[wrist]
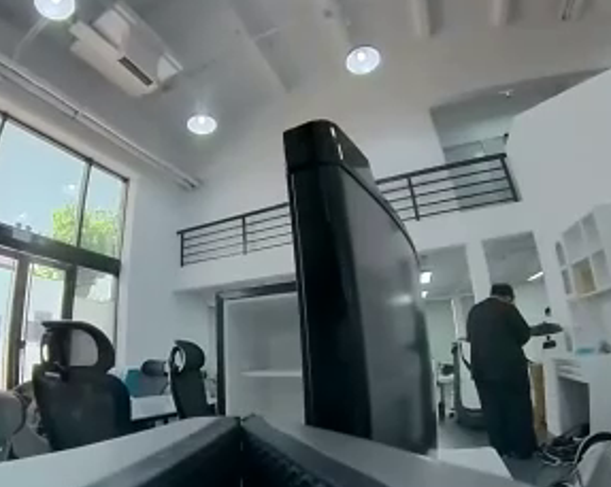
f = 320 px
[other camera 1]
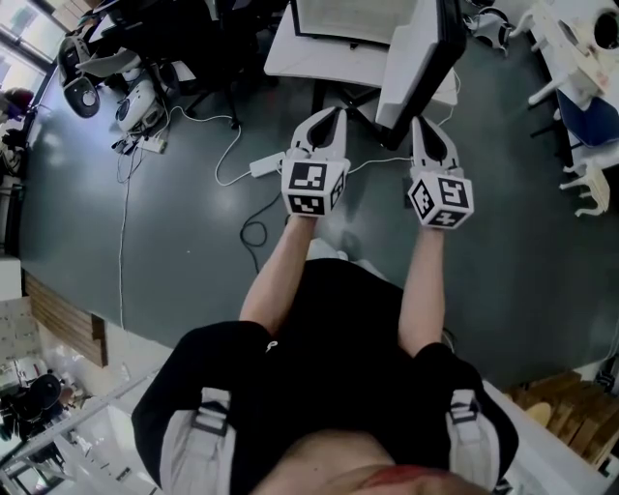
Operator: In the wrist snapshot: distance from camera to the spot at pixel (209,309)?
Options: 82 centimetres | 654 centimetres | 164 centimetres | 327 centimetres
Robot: 654 centimetres
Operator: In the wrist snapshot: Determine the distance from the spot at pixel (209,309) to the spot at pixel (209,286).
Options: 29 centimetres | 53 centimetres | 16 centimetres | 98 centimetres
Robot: 98 centimetres
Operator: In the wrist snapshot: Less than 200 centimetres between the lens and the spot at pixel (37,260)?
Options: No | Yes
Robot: No
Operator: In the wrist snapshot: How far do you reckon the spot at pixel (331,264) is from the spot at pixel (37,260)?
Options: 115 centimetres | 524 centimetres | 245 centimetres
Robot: 524 centimetres
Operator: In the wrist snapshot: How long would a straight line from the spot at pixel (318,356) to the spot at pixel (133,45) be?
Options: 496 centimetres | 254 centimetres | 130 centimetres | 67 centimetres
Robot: 496 centimetres
